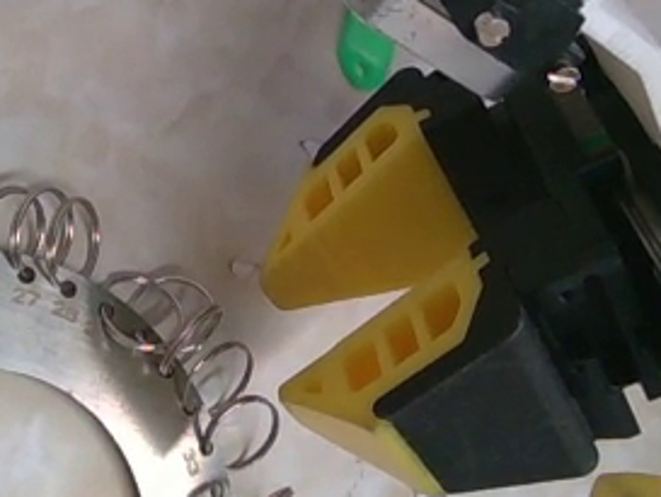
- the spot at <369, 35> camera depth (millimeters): 326
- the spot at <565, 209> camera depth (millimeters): 191
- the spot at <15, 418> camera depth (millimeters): 215
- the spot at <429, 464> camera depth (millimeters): 208
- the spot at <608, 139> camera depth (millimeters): 196
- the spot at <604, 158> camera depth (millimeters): 194
